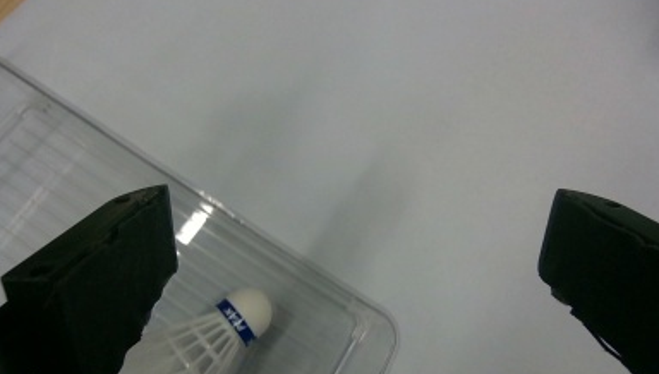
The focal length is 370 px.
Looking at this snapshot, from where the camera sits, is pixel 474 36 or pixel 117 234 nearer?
pixel 117 234

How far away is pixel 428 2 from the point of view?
26.8cm

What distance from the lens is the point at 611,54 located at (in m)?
0.263

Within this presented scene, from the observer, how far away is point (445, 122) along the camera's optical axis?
242mm

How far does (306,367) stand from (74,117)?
0.207 metres

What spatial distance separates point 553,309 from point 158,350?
21.8 centimetres

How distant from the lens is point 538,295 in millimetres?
215

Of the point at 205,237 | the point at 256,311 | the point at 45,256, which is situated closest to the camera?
the point at 45,256

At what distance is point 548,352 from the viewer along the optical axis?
0.207 metres

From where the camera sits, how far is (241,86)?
242 millimetres

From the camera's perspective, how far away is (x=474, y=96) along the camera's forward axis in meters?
0.248

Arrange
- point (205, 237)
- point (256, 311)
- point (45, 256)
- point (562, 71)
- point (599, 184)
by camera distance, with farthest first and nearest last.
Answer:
point (562, 71)
point (599, 184)
point (205, 237)
point (256, 311)
point (45, 256)

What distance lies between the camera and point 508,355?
0.673ft

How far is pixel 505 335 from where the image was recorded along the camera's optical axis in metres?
0.208

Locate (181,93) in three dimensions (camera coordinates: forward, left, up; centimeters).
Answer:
(23.9, 9.6, 6.1)

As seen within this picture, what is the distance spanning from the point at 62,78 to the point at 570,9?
355 mm

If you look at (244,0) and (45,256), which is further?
(244,0)

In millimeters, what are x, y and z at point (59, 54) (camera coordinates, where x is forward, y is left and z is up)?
(242, 180, 88)

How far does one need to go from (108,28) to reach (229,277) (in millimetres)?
189

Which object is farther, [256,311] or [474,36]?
[474,36]

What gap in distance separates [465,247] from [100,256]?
0.199 meters

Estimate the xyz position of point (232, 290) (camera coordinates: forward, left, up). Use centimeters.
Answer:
(20.6, 5.4, -5.8)
